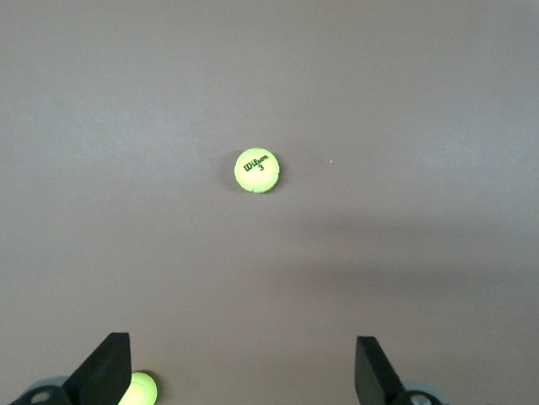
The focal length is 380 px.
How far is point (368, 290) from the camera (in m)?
0.655
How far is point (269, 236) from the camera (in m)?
0.644
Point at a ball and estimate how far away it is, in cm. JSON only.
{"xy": [256, 171], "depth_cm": 57.2}
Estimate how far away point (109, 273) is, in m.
0.646
